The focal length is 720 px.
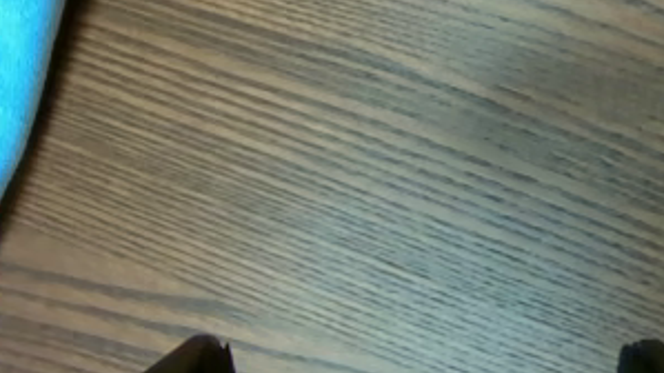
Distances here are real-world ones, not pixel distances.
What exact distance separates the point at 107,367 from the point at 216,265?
6.4cm

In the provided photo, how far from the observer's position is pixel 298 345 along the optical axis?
0.769ft

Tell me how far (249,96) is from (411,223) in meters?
0.058

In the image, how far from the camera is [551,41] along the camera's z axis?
0.173m

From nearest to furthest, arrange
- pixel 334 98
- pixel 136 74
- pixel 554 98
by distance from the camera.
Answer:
pixel 554 98 → pixel 334 98 → pixel 136 74

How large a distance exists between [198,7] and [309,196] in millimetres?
62

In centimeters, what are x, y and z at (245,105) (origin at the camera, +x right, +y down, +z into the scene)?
(-2.4, -2.4, 21.0)

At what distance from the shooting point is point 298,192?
214 mm

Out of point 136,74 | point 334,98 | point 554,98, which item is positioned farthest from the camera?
point 136,74

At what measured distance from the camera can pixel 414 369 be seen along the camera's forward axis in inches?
8.76

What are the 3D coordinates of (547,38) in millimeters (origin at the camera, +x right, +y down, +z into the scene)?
(54, -37, 173)

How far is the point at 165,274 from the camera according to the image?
0.243m

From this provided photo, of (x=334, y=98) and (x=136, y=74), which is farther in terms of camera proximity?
(x=136, y=74)

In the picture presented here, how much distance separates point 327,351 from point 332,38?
0.098 meters

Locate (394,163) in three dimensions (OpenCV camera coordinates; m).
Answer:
(0.018, -0.007, 0.200)

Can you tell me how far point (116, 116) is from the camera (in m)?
0.228

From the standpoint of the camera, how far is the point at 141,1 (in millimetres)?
210

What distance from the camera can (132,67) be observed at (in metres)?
0.219

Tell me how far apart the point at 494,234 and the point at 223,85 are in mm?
88

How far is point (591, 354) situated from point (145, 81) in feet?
0.495

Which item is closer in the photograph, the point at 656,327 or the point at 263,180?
the point at 656,327

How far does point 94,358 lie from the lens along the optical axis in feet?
0.878
